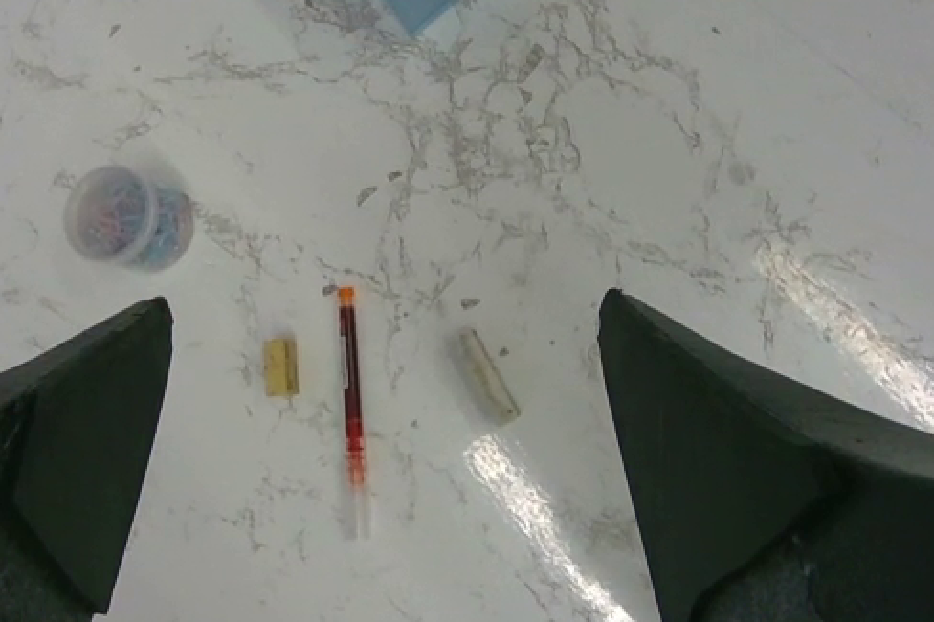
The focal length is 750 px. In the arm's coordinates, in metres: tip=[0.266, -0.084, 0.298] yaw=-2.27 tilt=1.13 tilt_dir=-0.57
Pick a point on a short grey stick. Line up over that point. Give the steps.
Short grey stick: pixel (489, 377)
Where the gripper would land: (527, 368)
Error right in the picture ≈ -0.019 m
Error up in the picture ≈ -0.005 m
Picture right, in the arm's axes = (cos(yaw), sin(yaw)) = (cos(-2.27), sin(-2.27)) = (-0.644, -0.765)
Picture up, in the arm's axes = (-sin(yaw), cos(yaw)) = (0.765, -0.644)
Move = error right * picture right + error up * picture up = -0.019 * (-0.644, -0.765) + (-0.005) * (0.765, -0.644) = (0.008, 0.018) m
New position = tip + move = (0.266, -0.084) + (0.008, 0.018) = (0.274, -0.066) m
Distance to move = sqrt(0.008^2 + 0.018^2) = 0.01970 m
Lined up already (within 0.02 m)? 0.01970 < 0.02, so yes
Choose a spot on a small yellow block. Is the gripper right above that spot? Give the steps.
Small yellow block: pixel (278, 366)
Where the gripper would land: (527, 368)
Error right in the picture ≈ -0.140 m
Error up in the picture ≈ 0.002 m
Picture right, in the arm's axes = (cos(yaw), sin(yaw)) = (cos(-2.27), sin(-2.27)) = (-0.644, -0.765)
Picture up, in the arm's axes = (-sin(yaw), cos(yaw)) = (0.765, -0.644)
Move = error right * picture right + error up * picture up = -0.140 * (-0.644, -0.765) + 0.002 * (0.765, -0.644) = (0.092, 0.106) m
New position = tip + move = (0.266, -0.084) + (0.092, 0.106) = (0.358, 0.022) m
Distance to move = sqrt(0.092^2 + 0.106^2) = 0.140 m
Lined up (within 0.02 m)? 0.140 >= 0.02, so no
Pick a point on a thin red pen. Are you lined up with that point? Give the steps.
Thin red pen: pixel (351, 399)
Where the gripper would land: (527, 368)
Error right in the picture ≈ -0.099 m
Error up in the picture ≈ -0.016 m
Picture right, in the arm's axes = (cos(yaw), sin(yaw)) = (cos(-2.27), sin(-2.27)) = (-0.644, -0.765)
Picture up, in the arm's axes = (-sin(yaw), cos(yaw)) = (0.765, -0.644)
Move = error right * picture right + error up * picture up = -0.099 * (-0.644, -0.765) + (-0.016) * (0.765, -0.644) = (0.052, 0.086) m
New position = tip + move = (0.266, -0.084) + (0.052, 0.086) = (0.318, 0.002) m
Distance to move = sqrt(0.052^2 + 0.086^2) = 0.100 m
Lined up (within 0.02 m)? 0.100 >= 0.02, so no
